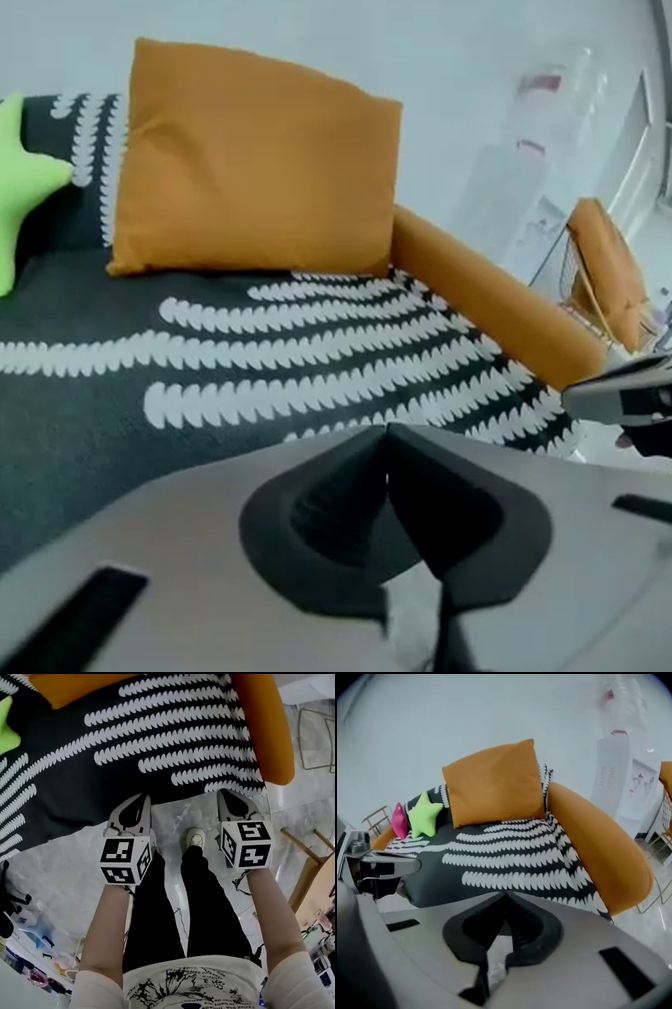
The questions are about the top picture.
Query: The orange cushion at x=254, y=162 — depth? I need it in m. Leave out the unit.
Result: 0.327
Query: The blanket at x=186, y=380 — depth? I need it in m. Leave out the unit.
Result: 0.255
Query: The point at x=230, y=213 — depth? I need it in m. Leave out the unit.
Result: 0.348
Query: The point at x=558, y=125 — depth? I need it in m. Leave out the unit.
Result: 0.427
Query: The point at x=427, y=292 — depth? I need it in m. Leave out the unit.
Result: 0.484
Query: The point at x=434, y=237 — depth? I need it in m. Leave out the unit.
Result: 0.490
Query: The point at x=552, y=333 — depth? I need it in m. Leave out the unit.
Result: 0.291
